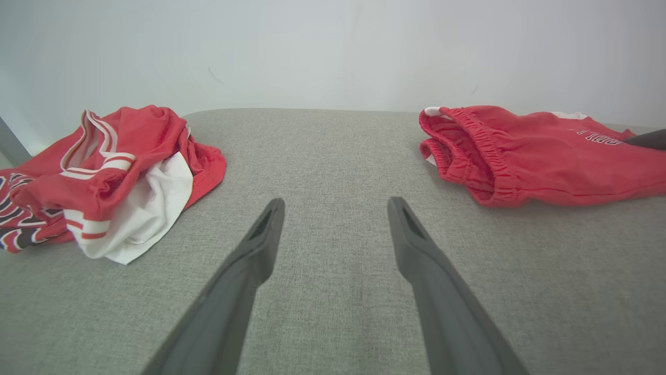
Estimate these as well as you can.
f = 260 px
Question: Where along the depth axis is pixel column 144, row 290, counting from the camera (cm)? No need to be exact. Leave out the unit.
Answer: 17

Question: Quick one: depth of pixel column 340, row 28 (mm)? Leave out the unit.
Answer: 484

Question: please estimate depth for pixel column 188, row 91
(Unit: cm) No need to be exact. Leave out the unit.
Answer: 57

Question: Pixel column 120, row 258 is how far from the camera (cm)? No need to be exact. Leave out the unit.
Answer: 18

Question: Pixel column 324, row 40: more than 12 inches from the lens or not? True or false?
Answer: true

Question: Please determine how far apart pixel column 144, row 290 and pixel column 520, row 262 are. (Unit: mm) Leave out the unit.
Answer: 265

